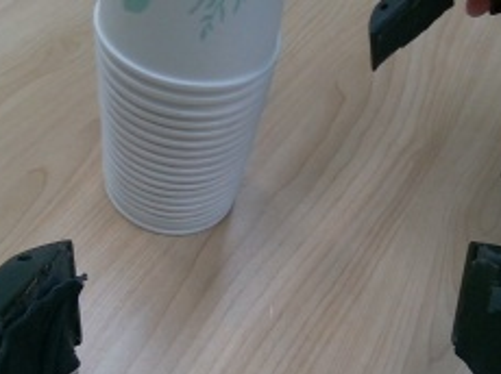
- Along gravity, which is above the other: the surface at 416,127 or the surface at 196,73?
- the surface at 196,73
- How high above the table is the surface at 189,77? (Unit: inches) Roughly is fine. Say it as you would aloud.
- four inches
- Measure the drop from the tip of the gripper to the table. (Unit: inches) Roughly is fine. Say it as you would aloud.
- four inches
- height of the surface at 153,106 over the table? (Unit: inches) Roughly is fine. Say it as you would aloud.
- three inches
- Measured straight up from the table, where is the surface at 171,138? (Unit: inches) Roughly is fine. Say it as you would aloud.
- three inches
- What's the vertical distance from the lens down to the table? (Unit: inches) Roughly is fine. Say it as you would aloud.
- eight inches
